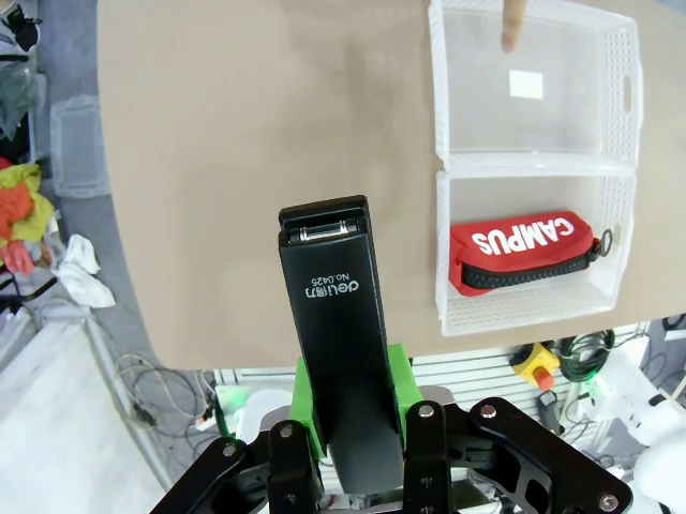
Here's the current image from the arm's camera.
Q1. Please tell me the depth of point (132,186) as seen from the camera. Measure in millimeters. Leave out the unit.
A1. 470

Q2. Please tell me the depth of point (583,380) as seen from the camera. Measure in millimeters. Leave out the unit.
A2. 773

Q3. Please tell me the depth of point (308,16) as seen from the camera. Measure in millimeters. Leave out the unit.
A3. 398

Q4. Please tell me the depth of point (336,95) as seen from the camera. Measure in millimeters. Leave out the unit.
A4. 440

Q5. Please tell me the depth of point (520,353) as seen from the camera. Measure in millimeters. Leave out the unit.
A5. 759

Q6. Please tell me the depth of point (453,150) as seen from the camera. Measure in millimeters. Leave out the unit.
A6. 469

